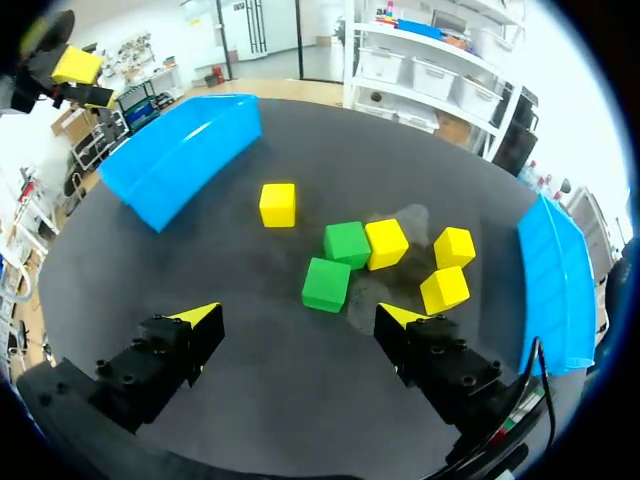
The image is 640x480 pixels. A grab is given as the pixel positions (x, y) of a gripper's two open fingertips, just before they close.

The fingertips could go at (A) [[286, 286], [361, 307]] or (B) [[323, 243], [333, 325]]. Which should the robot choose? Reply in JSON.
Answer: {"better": "A", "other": "blocked"}

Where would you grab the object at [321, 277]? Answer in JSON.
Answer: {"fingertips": [[293, 283], [357, 297]]}

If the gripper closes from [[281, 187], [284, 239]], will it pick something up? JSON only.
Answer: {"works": true}

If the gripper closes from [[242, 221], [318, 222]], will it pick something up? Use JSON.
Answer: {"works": true}

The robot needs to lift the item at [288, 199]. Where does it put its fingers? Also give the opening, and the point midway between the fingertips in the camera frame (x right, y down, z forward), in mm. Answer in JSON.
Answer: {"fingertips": [[255, 211], [306, 211]], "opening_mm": 51, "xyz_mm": [-26, -22, 205]}

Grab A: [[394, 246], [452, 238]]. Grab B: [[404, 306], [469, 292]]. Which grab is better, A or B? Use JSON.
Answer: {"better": "B", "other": "misses"}

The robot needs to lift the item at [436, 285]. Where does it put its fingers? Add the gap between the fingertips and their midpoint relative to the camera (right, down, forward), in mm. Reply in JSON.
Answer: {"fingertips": [[404, 305], [468, 286]], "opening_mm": 76, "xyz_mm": [114, 54, 150]}

